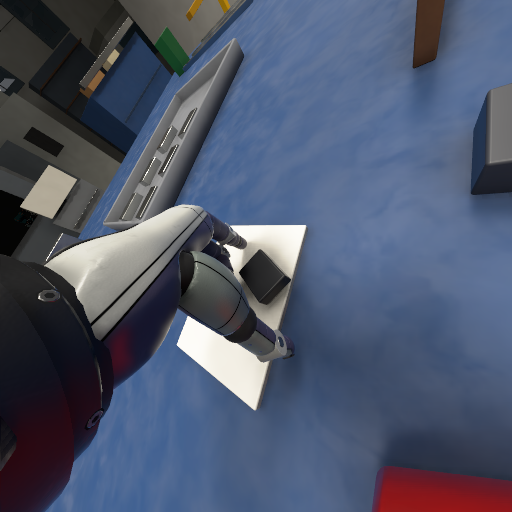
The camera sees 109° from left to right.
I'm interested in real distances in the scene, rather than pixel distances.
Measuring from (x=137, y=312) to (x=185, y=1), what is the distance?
6.028 m

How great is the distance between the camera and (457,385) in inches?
3.89

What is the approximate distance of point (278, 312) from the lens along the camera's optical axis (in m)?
0.165

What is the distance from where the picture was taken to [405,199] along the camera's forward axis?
148 mm

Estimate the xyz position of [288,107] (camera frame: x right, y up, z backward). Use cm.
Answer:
(5.3, 24.3, -29.7)

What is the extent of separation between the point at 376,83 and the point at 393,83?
0.021 meters

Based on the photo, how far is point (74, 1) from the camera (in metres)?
6.016

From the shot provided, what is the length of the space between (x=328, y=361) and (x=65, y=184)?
3.514m

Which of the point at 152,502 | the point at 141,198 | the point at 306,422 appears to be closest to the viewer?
the point at 306,422

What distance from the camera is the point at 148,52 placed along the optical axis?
7.744ft

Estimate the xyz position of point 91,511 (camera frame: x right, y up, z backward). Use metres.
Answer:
(-0.196, -0.304, -0.216)

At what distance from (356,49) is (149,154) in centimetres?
66.4

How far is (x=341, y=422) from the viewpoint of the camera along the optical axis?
12.0 centimetres

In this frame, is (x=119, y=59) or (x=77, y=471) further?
(x=119, y=59)

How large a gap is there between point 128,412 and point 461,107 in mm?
485

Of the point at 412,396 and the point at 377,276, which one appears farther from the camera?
the point at 377,276

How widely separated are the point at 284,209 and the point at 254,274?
92mm

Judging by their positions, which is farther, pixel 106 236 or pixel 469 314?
pixel 469 314

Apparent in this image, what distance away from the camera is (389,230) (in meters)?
0.146

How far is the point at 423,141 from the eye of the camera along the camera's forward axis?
0.513ft

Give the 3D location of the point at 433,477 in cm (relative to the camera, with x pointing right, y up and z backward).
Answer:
(8.5, -10.6, -8.6)

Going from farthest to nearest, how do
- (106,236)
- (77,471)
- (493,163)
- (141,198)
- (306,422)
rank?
(141,198) → (77,471) → (306,422) → (493,163) → (106,236)

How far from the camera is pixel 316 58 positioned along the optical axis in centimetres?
30.3
